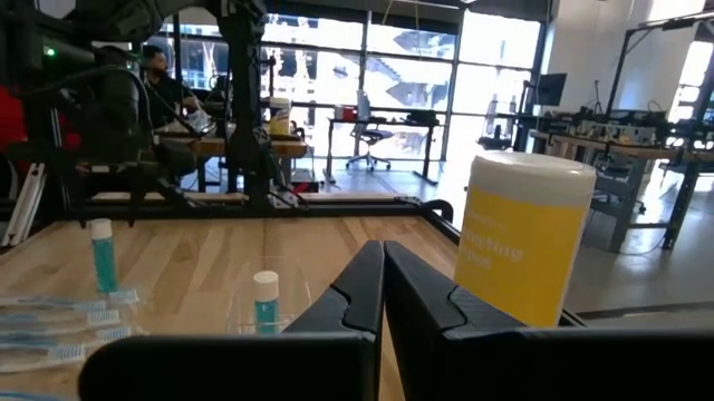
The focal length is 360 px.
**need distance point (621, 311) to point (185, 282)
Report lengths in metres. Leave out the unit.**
2.41

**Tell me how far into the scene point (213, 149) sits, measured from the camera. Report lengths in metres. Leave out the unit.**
1.62

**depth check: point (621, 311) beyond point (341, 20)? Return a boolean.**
false

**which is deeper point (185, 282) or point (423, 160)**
point (423, 160)

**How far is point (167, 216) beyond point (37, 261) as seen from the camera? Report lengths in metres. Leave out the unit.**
0.18

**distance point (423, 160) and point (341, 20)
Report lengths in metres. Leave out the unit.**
1.97

